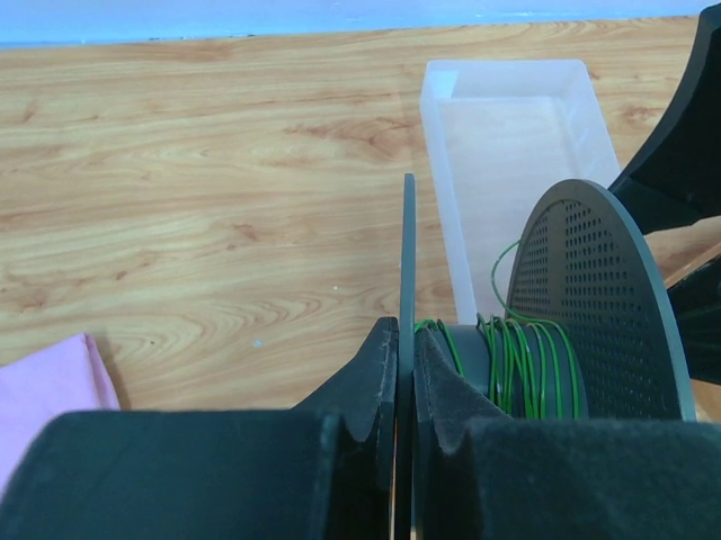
how far past the perforated inner flange at column 598, row 304 is point column 12, row 383, depth-wise
A: 0.41 m B: 0.23 m
B
Looking at this photo, what's the depth of point column 193, row 117?
A: 0.51 m B: 1.02 m
A
Is the distance from the camera to point column 264, row 115 smaller than the distance from the camera to point column 708, row 351?
A: No B: Yes
A
the depth at point column 55, row 169?
A: 0.48 m B: 0.19 m C: 0.30 m
A
Find the distance between point column 83, row 232 and the camera.
A: 0.65 m B: 0.46 m
B
